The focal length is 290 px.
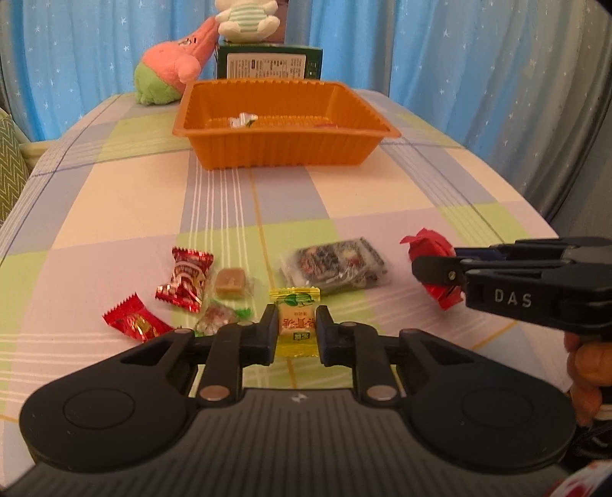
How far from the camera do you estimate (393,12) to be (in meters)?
0.576

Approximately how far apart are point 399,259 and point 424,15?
0.872 metres

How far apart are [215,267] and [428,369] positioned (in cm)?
19.1

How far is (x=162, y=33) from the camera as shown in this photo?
0.640m

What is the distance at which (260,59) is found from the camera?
45.5 centimetres

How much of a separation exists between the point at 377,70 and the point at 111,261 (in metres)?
0.859

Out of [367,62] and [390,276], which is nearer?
[390,276]

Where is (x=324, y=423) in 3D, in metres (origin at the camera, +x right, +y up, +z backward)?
(0.005, -0.038, -0.050)

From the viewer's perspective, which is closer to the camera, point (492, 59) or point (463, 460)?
point (463, 460)

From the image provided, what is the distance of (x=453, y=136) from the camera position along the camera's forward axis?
0.916 metres

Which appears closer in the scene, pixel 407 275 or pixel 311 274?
pixel 311 274

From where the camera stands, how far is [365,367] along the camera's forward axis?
7.2cm

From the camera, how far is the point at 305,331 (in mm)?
137

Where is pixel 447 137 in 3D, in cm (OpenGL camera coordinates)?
(32.7, 23.1, -53.8)

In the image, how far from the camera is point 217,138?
0.939 ft

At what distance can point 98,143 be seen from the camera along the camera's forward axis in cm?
36.6

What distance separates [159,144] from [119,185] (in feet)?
0.363

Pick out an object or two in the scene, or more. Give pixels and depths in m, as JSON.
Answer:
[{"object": "small yellow-wrapped square candy", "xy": [297, 320], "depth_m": 0.141}, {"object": "table", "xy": [344, 199], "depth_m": 0.316}, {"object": "dark green printed box", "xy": [270, 63], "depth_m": 0.466}, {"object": "red crinkled packet", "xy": [134, 323], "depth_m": 0.157}, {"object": "orange ribbed plastic tray", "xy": [283, 149], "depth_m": 0.326}]
